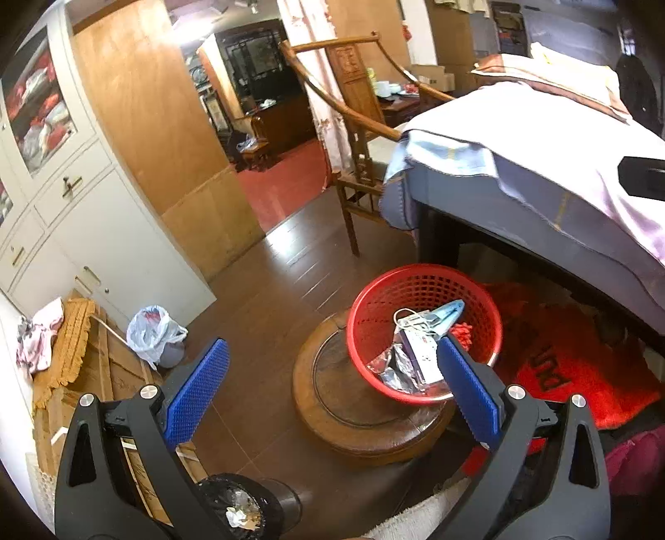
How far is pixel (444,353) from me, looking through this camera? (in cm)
9.5
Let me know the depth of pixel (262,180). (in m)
2.505
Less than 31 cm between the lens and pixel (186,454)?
No.
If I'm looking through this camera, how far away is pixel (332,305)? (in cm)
105.1
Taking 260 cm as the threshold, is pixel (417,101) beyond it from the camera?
No.
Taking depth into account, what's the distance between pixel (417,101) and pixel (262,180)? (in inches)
66.8
